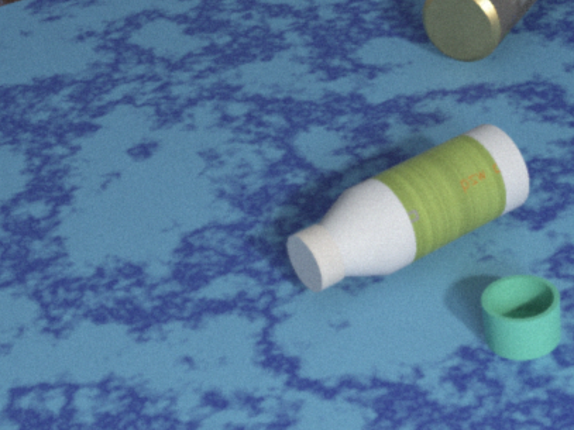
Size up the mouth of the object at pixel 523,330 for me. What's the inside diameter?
0.03 m
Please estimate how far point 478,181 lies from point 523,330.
0.10 m
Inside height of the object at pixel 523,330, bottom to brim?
0.02 m
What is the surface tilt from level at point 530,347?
89°
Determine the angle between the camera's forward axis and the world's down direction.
57°
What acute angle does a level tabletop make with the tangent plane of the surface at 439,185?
40°
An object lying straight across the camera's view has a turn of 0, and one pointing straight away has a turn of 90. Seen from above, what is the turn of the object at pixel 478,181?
33°
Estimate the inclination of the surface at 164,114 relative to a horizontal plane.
0°
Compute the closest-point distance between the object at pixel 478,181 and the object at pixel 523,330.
0.05 m
